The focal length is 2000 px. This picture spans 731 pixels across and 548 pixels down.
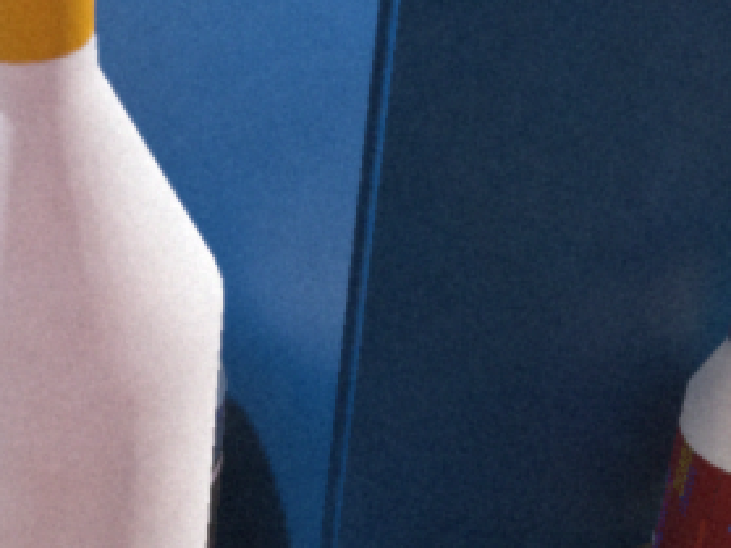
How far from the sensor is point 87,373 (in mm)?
393

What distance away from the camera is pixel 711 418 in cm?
64.9

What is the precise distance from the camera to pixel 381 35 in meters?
0.525

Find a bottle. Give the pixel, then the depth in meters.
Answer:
[17,420], 0.390 meters

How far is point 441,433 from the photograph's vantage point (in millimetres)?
625
